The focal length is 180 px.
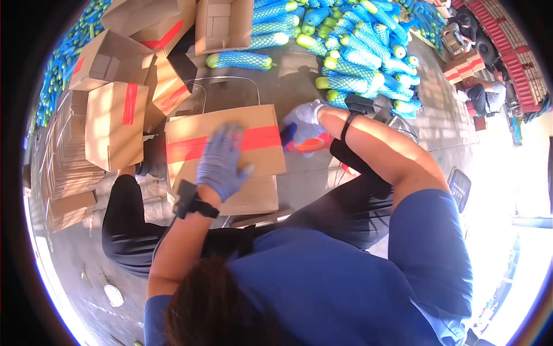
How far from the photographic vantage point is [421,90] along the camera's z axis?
3.134 ft

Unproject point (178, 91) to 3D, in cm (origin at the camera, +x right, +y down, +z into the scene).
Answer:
(-45.4, -33.8, 53.6)

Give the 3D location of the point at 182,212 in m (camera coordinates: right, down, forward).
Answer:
(-0.197, 0.065, 0.268)

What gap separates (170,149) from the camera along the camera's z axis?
1.140 ft

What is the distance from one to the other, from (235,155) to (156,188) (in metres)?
0.534

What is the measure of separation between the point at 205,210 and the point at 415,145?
41.5 cm

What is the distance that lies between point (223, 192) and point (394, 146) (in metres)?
0.344

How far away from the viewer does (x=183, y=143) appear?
0.354 meters

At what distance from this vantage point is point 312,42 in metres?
0.706

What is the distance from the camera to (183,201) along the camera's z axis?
0.273 m

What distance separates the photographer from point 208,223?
31.8 centimetres

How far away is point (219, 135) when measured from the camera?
0.363 m

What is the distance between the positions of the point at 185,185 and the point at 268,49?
79.5 cm

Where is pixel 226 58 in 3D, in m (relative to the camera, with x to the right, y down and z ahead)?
(-0.295, -0.525, 0.623)

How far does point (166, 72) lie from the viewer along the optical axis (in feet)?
1.505

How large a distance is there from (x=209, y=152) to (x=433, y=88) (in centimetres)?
167.5

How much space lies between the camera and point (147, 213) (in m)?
0.587
